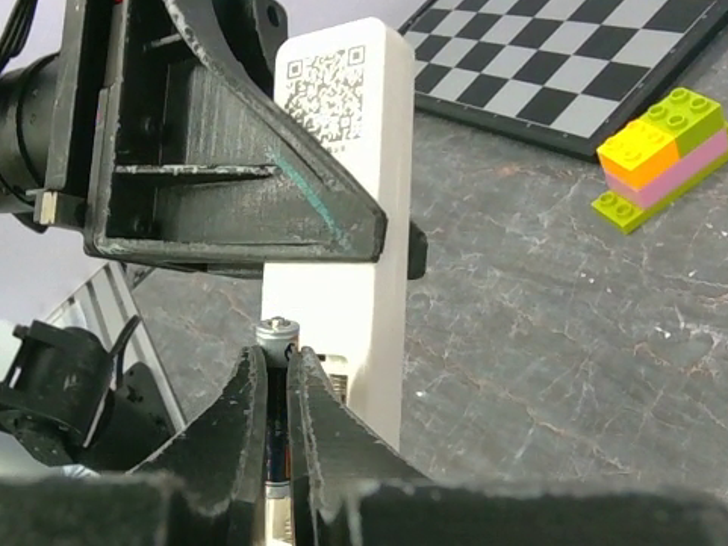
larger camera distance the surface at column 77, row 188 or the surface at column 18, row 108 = surface at column 18, row 108
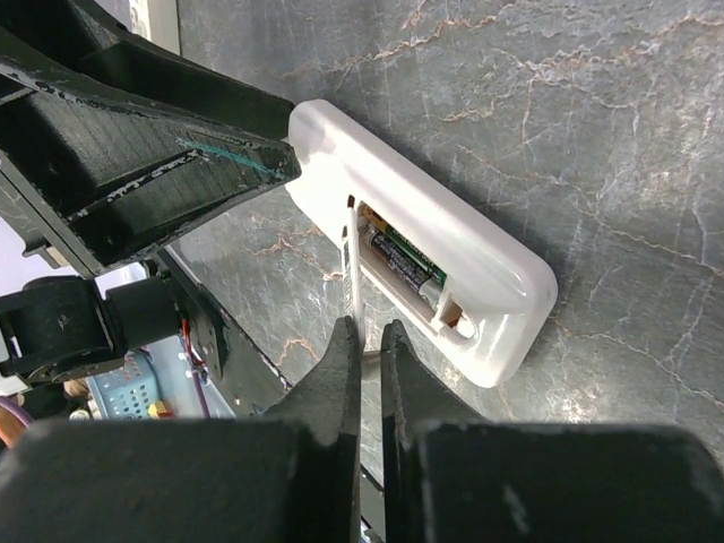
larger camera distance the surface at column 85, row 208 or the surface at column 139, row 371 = surface at column 139, row 371
